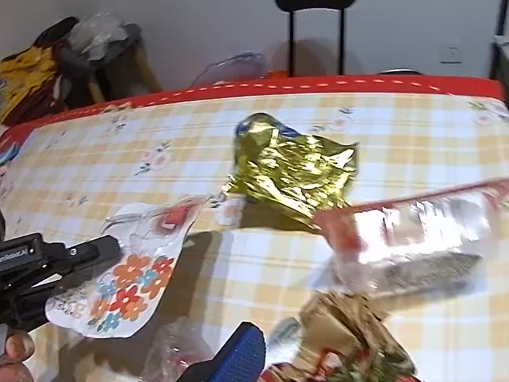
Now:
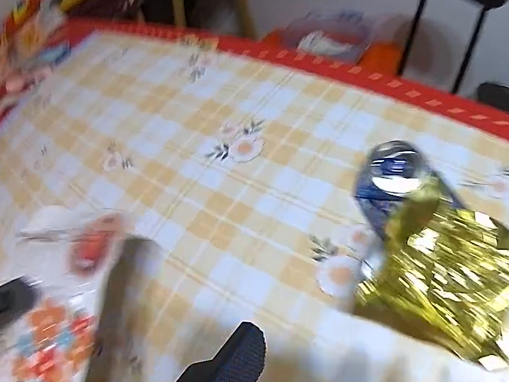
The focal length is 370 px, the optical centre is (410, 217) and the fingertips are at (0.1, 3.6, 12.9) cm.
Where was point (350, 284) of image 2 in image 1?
[236, 214]
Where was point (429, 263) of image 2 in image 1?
[273, 171]
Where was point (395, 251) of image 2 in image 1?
[245, 169]
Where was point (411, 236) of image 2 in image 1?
[257, 156]
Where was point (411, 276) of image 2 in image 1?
[261, 181]
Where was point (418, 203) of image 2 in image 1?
[255, 134]
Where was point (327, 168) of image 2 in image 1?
[216, 152]
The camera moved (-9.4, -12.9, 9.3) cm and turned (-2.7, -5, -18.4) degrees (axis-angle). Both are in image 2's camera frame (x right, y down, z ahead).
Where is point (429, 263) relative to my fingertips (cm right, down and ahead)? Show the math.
Same point in image 1: (273, 171)
Lens distortion: small
Without the rotation = (273, 171) rotated by (2.7, 5, 18.4) degrees = (331, 120)
Parallax in y = 120 - 263 = -143 px
Pixels from centre = 120 - 217 = -97 px
Depth = (focal length * move down - pixels from centre * move ahead) / parallax = (370 * (-12.9) - (-97) * 9.3) / (-143) = (-4773 - (-902.1)) / (-143) = -3870.9 / (-143) = 27.1 cm
Right of the camera = (x - centre x) * depth / focal length = (429 - 410) * 27.1 / 370 = 1.4 cm
Down from the camera = (y - centre y) * depth / focal length = (263 - 217) * 27.1 / 370 = 3.4 cm
From the fingertips = (right, down, depth) - fingertips = (1.4, 3.4, 27.1) - (0.1, 3.6, 12.9) = (1.3, -0.2, 14.2) cm
Would the fingertips close on that exact spot? no
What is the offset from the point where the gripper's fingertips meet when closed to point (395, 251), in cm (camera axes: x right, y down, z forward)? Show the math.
Same point in image 1: (245, 169)
Lens distortion: too large to triangulate
Estimated depth: about 25.3 cm
Right of the camera = (x - centre x) * depth / focal length = (395 - 410) * 25.3 / 370 = -1.0 cm
Down from the camera = (y - centre y) * depth / focal length = (251 - 217) * 25.3 / 370 = 2.3 cm
From the fingertips = (right, down, depth) - fingertips = (-1.0, 2.3, 25.3) - (0.1, 3.6, 12.9) = (-1.1, -1.3, 12.4) cm
Would the fingertips close on that exact spot? no
